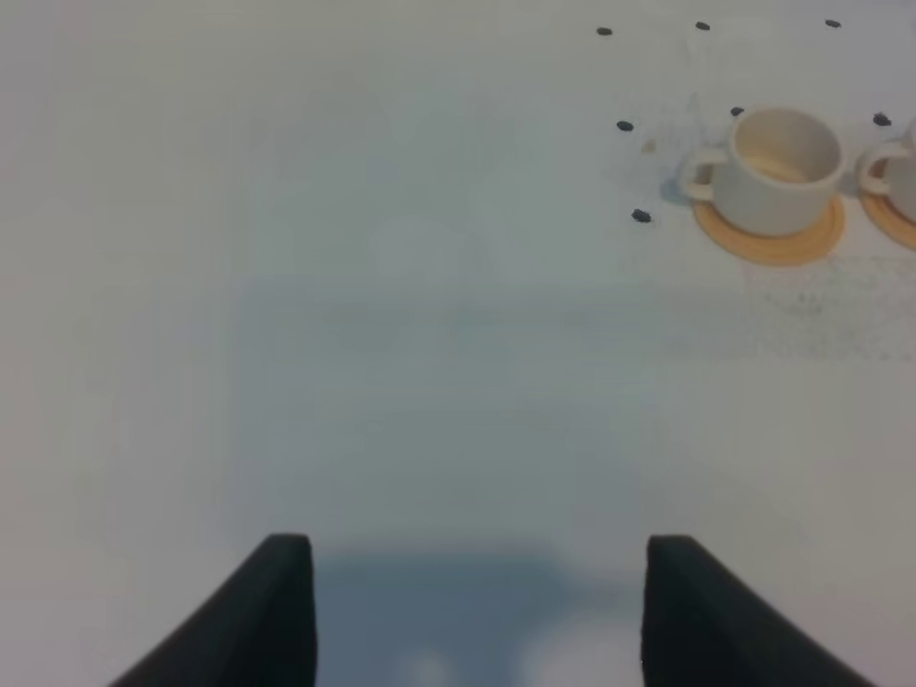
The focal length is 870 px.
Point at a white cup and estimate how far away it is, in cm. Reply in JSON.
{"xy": [777, 168], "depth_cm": 40.9}
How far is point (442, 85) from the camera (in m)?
0.463
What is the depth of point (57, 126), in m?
0.442
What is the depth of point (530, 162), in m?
0.427
